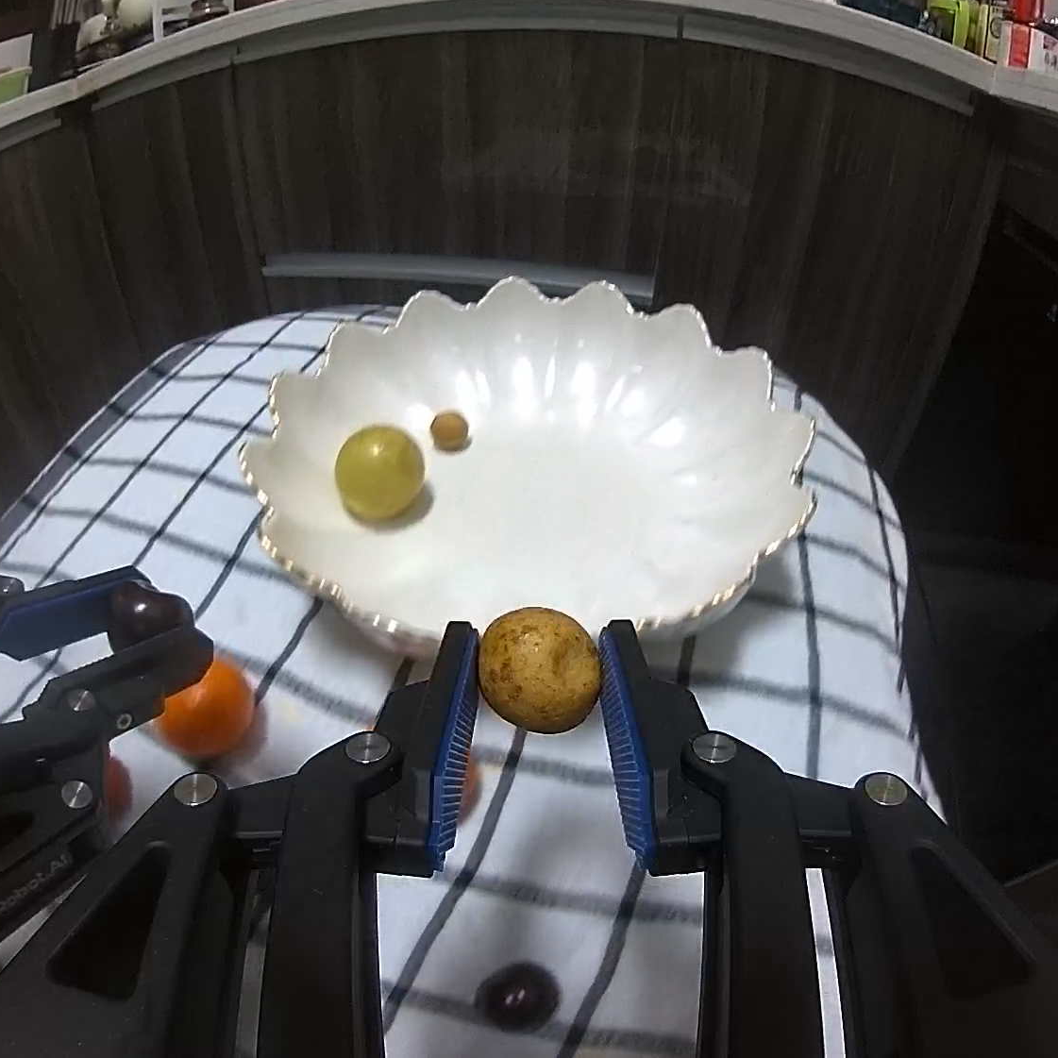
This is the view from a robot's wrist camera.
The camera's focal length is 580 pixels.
The estimated depth of the brown speckled fruit near <538, 659> from the camera is 10.9 centimetres.
Seen from the camera, of the white scalloped bowl near <627, 472> and the yellow-green round fruit near <380, 467> the further one is the white scalloped bowl.
To fit around the yellow-green round fruit near <380, 467>, the fingers should spread 4.7 centimetres.
